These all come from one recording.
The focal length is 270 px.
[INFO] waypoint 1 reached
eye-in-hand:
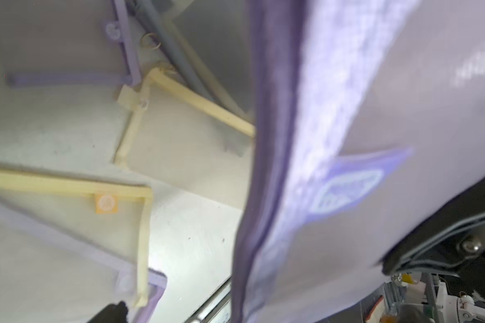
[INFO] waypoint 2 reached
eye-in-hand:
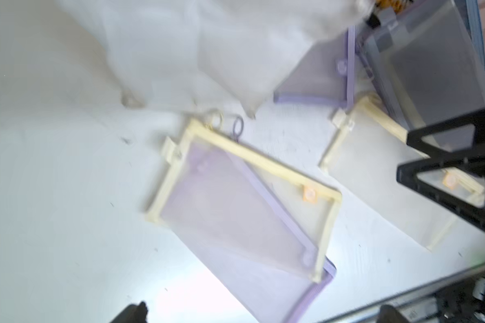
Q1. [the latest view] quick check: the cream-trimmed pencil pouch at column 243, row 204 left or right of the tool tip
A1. Left

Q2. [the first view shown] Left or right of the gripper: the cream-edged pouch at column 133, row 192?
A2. Left

